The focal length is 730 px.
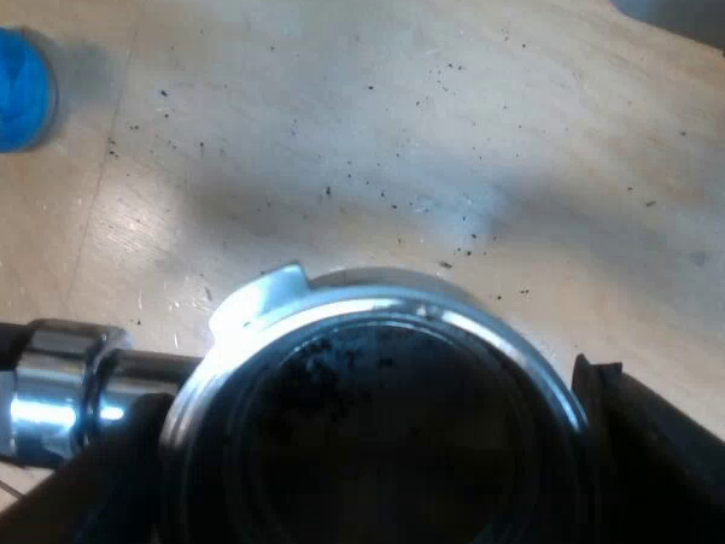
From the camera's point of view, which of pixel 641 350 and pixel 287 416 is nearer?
pixel 287 416

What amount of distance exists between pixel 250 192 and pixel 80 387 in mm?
157

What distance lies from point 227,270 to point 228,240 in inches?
0.47

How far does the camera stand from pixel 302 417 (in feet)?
0.39

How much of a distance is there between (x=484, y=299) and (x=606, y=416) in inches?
6.50

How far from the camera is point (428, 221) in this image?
10.52 inches

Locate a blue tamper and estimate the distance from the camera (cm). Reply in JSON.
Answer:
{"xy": [9, 89], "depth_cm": 29.2}

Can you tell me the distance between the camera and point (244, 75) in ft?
0.93

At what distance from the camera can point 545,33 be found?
0.25m

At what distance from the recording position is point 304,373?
117 millimetres

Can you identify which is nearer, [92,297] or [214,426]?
[214,426]

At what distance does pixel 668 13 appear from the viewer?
0.700 ft

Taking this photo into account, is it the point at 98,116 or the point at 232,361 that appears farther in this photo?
the point at 98,116

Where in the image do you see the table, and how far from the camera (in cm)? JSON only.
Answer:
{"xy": [395, 128], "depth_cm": 26.8}

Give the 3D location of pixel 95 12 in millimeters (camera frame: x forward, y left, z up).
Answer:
(299, 106, 103)

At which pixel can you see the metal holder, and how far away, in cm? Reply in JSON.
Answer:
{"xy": [383, 428], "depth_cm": 11.9}

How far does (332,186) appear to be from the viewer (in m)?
0.28

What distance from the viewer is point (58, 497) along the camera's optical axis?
0.08 m

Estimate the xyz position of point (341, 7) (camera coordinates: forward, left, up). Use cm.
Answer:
(27.1, 0.7, 9.6)

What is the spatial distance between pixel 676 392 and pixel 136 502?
0.683 feet
